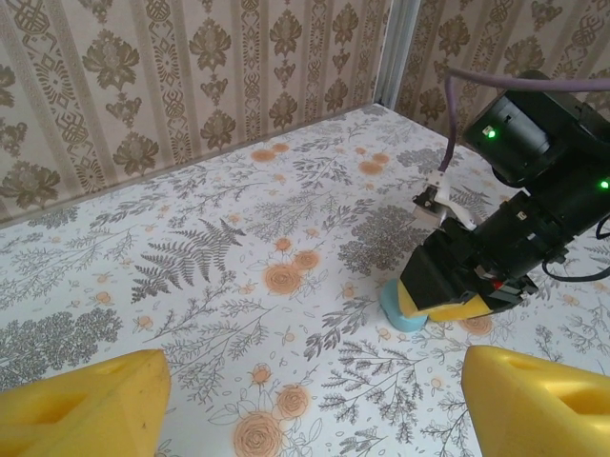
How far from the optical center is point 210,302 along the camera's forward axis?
40.3cm

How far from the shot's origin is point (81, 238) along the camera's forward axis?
1.494 ft

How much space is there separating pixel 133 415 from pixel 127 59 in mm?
525

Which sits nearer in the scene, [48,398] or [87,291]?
[48,398]

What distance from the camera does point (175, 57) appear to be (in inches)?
20.60

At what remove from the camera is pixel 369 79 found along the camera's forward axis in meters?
0.830

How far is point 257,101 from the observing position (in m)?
0.660

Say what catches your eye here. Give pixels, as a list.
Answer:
- purple cable (453, 122)

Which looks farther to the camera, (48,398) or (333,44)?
(333,44)

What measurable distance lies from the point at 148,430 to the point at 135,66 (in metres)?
0.528

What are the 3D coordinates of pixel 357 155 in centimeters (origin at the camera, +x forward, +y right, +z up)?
(65.6, 8.8, 13.0)

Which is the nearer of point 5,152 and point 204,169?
point 5,152

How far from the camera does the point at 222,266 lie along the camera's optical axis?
441 mm

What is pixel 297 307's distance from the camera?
407 millimetres

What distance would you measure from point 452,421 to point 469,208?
336 millimetres

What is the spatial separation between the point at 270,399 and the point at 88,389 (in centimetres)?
28.8

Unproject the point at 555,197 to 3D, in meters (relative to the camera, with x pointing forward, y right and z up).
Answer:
(0.282, 0.190, 0.024)

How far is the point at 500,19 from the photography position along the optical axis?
63.6 centimetres
